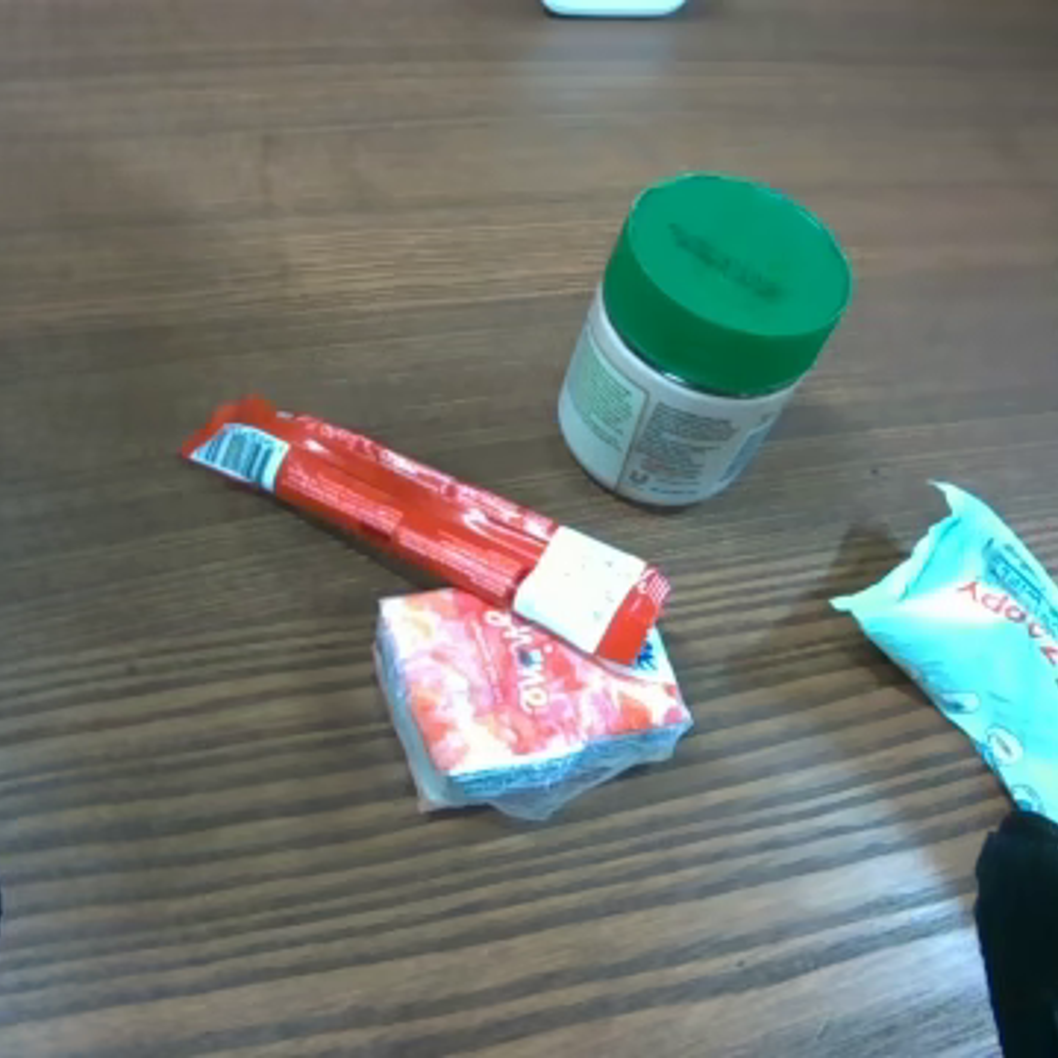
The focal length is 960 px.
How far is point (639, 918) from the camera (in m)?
0.24
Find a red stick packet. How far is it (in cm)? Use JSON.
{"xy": [433, 524], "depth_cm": 26.2}
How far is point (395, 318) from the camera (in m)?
0.34
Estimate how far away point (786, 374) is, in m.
0.26
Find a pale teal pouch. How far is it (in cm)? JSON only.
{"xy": [1047, 692], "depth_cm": 26.9}
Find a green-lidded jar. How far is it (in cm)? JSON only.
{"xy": [700, 339], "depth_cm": 25.2}
